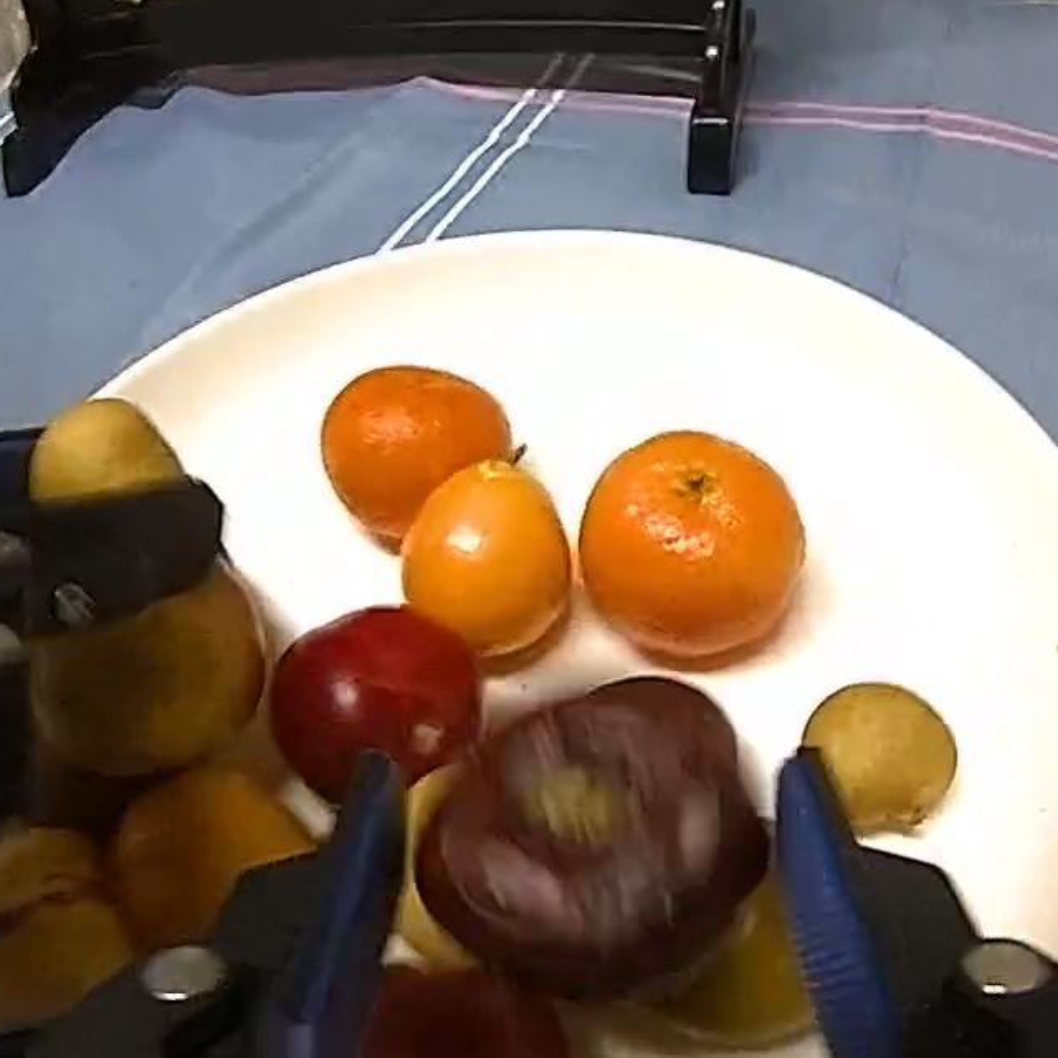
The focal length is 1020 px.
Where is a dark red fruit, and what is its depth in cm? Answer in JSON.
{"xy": [597, 840], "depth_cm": 10.3}
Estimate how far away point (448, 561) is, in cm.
19.5
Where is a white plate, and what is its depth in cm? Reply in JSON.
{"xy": [944, 468], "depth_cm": 22.1}
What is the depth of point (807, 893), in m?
0.099
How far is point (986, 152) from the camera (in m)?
0.354
